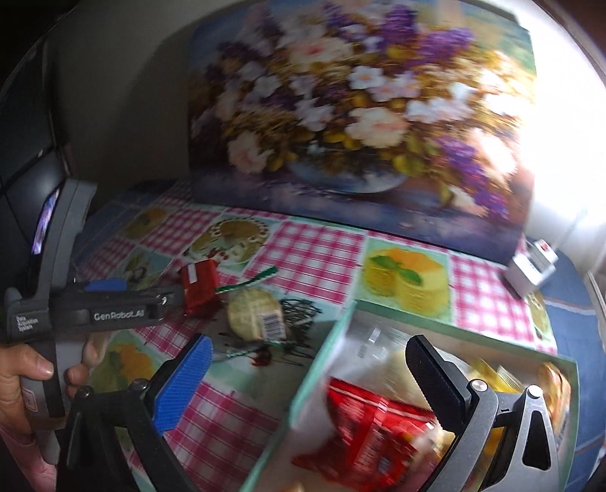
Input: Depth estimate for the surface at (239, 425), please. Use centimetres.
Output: 15.4 centimetres
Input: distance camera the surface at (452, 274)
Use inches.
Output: 10.1 inches
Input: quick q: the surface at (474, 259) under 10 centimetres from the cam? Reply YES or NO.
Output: NO
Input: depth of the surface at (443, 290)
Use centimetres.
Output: 24.0 centimetres
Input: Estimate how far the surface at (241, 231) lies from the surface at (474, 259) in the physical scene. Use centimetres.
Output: 34.8 centimetres
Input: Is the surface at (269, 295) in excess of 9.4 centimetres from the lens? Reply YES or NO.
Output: YES
